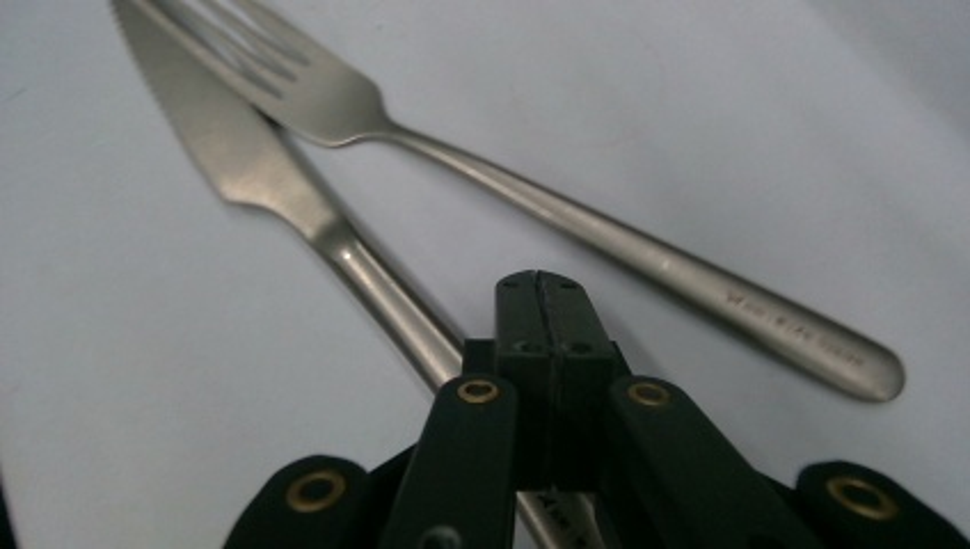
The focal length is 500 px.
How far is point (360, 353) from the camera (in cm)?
11.4
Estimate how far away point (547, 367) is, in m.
0.074
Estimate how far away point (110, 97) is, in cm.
14.2
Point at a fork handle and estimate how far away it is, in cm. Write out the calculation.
Position in the image: (833, 353)
Edges: (392, 133), (899, 387)
Size in pixels = sqrt((899 - 392)**2 + (387 - 133)**2) = 567 px
True size ~ 12.5 cm
Distance = focal length * true size / size in pixels = 500 * 12.5 / 567 = 11.0 cm
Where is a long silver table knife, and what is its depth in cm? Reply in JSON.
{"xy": [241, 154], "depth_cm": 13.1}
